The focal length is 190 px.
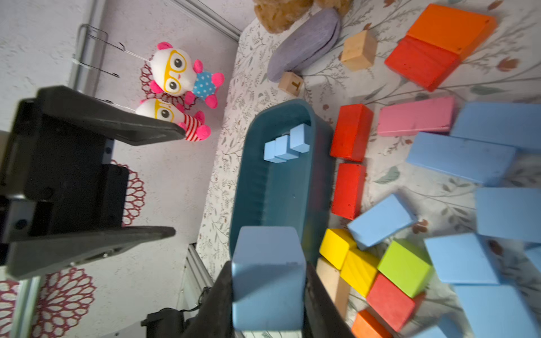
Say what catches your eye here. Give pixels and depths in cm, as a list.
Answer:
- light-blue block (267, 278): 7.3 cm
- tan letter cube (290, 83): 33.5 cm

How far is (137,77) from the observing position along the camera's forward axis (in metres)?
0.557

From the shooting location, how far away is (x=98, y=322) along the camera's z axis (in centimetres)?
57.8

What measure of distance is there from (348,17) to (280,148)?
21.3 cm

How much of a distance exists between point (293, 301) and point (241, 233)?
0.037 metres

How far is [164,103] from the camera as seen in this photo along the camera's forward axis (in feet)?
1.761

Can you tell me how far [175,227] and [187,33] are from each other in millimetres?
615

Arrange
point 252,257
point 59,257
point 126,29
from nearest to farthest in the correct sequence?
point 252,257, point 59,257, point 126,29

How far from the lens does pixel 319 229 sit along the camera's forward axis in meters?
0.230

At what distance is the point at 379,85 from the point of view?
0.765 ft

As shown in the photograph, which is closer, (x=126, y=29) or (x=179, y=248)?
(x=126, y=29)

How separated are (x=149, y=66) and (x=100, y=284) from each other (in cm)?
63.1

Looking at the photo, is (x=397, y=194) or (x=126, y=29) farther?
(x=126, y=29)

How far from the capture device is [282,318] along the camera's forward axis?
75 mm

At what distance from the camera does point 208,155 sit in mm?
695

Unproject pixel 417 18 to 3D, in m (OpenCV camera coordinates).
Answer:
(0.167, -0.154, 0.212)

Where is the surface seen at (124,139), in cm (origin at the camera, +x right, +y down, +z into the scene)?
(-12.0, -2.0, 15.8)

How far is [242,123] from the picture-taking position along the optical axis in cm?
51.8
